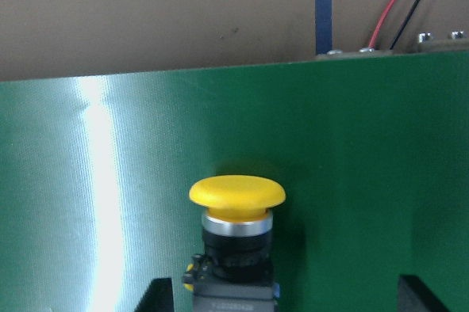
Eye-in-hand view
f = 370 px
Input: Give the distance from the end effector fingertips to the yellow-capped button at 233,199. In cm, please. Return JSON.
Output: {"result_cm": 5}
